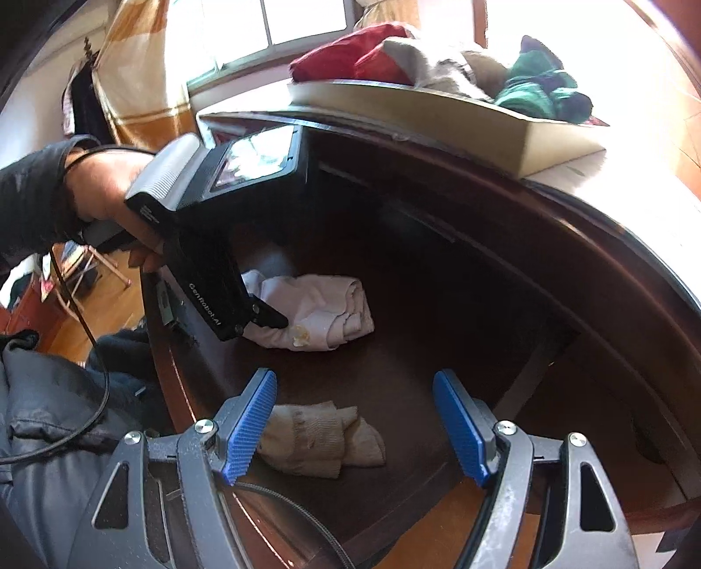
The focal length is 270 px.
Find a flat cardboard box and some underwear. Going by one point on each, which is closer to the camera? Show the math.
Flat cardboard box: at (438, 117), depth ~ 11.6 cm
Underwear: at (319, 313), depth ~ 19.1 cm
Comparison: 11.6 < 19.1
Closer to the camera: flat cardboard box
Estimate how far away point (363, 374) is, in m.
0.19
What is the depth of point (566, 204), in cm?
8.9
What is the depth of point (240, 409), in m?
0.09
